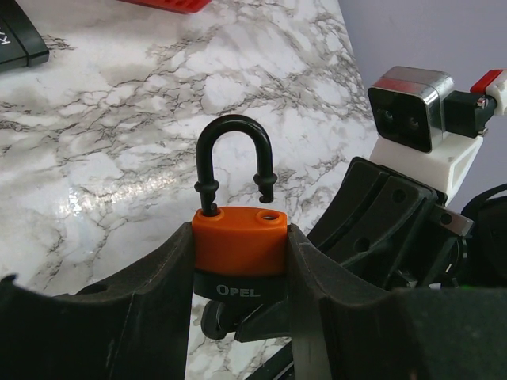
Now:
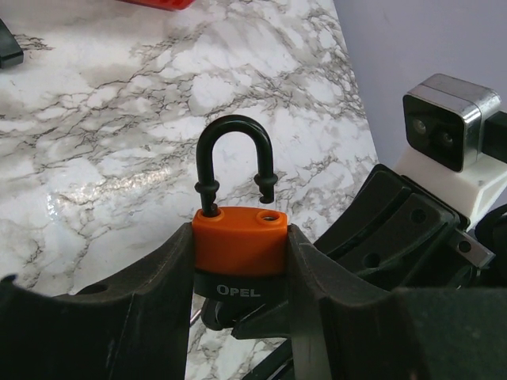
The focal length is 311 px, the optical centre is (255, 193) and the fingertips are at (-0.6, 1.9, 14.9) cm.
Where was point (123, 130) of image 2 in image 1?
[139, 126]
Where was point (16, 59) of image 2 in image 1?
[41, 58]
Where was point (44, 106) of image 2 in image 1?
[67, 102]
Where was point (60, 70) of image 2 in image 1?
[82, 69]
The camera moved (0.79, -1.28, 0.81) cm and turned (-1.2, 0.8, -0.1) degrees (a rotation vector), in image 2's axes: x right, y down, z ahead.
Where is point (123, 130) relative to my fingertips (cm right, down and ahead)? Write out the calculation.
Same point in image 1: (139, 126)
Lens distortion: small
Corrected for the turn = (139, 126) rotated by (1.2, -0.8, 0.1) degrees = (134, 119)
Disparity in x = 134 - 123 = 11 px
Pixels from centre = 134 - 255 = -121 px
Depth = (focal length × move right - pixels from centre × move ahead) / disparity = (311 × 0.79 - (-121) × 0.81) / 11 = (245.69 - (-98.01)) / 11 = 343.7 / 11 = 31.2 cm
Right of the camera = (x - centre x) × depth / focal length = (123 - 255) × 31.2 / 311 = -13.2 cm
Down from the camera = (y - centre y) × depth / focal length = (130 - 193) × 31.2 / 311 = -6.3 cm
Offset = (right, down, depth) - fingertips = (-13.2, -6.3, 31.2) - (-0.6, 1.9, 14.9) = (-12.6, -8.2, 16.3) cm
Between the fingers? no
